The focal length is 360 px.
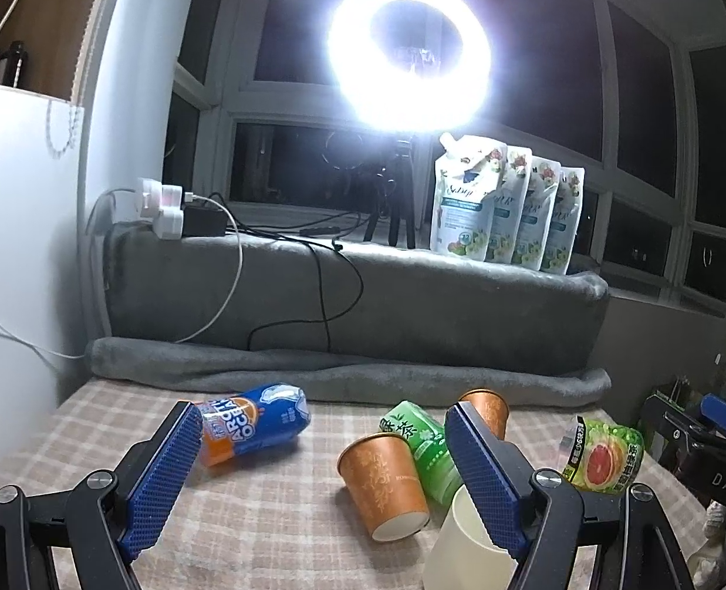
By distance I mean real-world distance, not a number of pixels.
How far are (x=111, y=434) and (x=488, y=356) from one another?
0.530 meters

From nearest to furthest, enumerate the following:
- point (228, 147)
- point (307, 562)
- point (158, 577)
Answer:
point (158, 577), point (307, 562), point (228, 147)

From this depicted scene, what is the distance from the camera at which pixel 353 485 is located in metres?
0.283

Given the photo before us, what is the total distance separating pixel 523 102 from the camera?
3.893 feet

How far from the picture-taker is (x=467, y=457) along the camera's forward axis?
0.313 feet

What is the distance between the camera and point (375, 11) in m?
0.466

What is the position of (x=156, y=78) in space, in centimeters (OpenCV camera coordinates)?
(-39.9, -44.6, 54.4)

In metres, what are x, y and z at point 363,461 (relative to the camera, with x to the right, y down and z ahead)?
(0.002, 0.143, 0.290)

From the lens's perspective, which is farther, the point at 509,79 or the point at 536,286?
the point at 509,79

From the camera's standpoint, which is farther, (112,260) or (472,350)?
(472,350)

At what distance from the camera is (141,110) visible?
0.517m

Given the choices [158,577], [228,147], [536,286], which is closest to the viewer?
[158,577]

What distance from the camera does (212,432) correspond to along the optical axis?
290mm

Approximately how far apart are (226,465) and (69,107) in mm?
508

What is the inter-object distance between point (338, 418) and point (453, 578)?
0.276 meters

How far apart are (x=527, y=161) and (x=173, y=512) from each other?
0.717m

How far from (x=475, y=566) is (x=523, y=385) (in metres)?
0.368

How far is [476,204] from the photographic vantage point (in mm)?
587

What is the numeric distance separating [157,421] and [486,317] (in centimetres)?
46.7

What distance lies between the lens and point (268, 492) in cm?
29.6

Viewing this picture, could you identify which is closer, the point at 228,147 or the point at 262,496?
the point at 262,496

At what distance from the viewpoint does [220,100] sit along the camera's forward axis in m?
1.008

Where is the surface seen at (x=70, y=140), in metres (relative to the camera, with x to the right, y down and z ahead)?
(-0.396, -0.224, 0.343)
